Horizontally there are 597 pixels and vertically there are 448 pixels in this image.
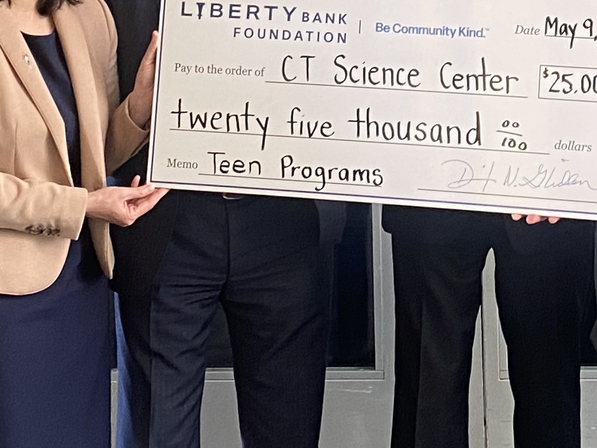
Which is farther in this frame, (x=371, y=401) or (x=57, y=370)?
(x=371, y=401)

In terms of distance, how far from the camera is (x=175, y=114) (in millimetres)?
2678

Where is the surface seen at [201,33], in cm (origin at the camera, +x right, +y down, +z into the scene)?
(-19, -37, 268)

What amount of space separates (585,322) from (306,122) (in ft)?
4.65

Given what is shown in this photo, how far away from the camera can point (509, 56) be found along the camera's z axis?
8.47 ft

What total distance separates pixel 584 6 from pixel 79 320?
43.6 inches

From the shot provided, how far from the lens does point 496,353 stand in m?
3.86

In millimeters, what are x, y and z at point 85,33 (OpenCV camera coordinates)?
(-398, -359, 2611)

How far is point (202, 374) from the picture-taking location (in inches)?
114

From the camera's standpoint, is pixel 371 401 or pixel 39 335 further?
pixel 371 401

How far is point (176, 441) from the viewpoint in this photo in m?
2.82

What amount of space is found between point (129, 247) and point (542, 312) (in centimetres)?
84

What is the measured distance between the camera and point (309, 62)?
2672 mm

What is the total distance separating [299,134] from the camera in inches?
106

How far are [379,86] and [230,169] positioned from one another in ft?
1.08

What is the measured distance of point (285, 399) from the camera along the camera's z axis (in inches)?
114

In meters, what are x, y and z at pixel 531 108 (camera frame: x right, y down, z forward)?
(0.44, -0.22, 2.58)

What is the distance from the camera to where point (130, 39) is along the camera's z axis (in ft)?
9.15

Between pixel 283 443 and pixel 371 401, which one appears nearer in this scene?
pixel 283 443

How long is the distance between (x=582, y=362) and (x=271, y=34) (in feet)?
5.43

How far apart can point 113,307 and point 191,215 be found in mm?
306
